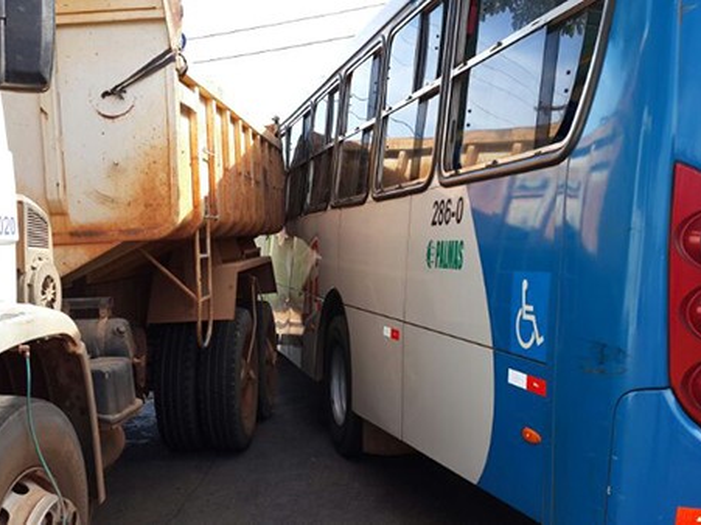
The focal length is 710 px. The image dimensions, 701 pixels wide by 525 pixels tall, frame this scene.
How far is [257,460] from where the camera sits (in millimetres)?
5125

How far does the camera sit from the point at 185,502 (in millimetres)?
4345

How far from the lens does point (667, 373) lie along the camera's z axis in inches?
79.2

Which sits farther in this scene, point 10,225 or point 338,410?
point 338,410

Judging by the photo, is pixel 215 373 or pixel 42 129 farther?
pixel 215 373

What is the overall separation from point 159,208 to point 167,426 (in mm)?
2233

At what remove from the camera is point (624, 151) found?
6.82ft

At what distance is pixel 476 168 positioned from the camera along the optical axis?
10.0ft

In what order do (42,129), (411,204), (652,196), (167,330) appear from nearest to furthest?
(652,196) < (42,129) < (411,204) < (167,330)

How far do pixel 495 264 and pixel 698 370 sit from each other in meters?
0.94

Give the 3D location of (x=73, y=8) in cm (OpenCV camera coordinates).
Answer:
(-126, -116, 320)

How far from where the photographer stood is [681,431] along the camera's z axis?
200 centimetres

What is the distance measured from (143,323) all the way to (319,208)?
6.74ft

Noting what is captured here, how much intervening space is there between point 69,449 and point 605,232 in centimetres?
187

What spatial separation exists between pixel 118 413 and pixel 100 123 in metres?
1.33

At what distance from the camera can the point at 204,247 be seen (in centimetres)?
443

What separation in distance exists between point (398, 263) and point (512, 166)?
4.42 ft

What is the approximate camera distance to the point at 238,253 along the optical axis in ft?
20.3

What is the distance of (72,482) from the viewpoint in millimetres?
2391

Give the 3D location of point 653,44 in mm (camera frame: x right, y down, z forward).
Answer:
(853, -615, 2024)

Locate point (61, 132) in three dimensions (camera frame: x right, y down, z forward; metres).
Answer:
(-1.33, -0.60, 3.22)

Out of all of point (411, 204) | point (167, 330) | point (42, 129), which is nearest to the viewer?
point (42, 129)
